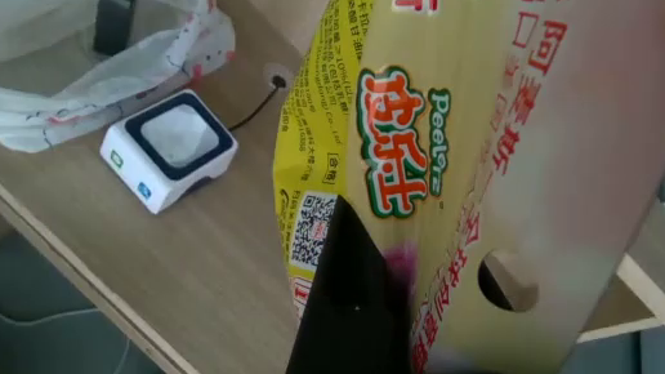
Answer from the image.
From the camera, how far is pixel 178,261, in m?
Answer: 0.469
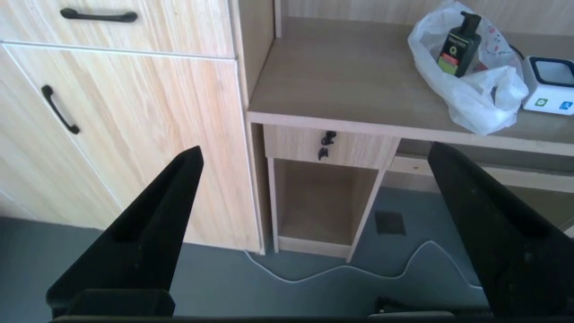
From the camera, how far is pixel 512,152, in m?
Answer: 0.625
